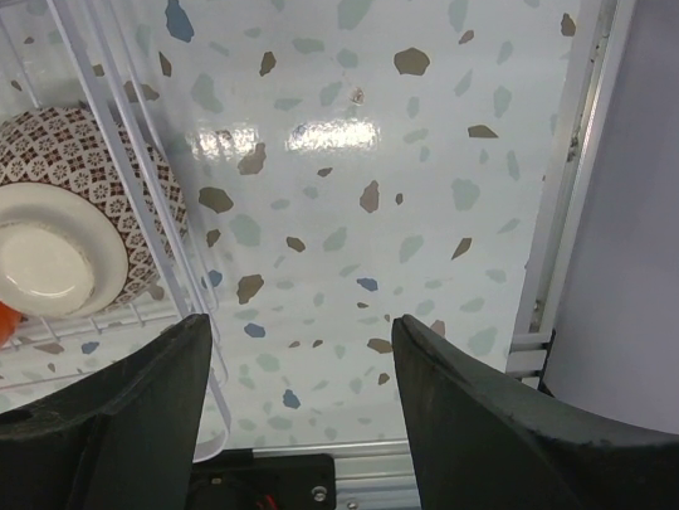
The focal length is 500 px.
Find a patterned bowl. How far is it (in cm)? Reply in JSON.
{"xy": [52, 237], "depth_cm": 21.8}
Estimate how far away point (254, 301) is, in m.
0.342
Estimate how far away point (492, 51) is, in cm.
26.3
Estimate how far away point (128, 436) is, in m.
0.081
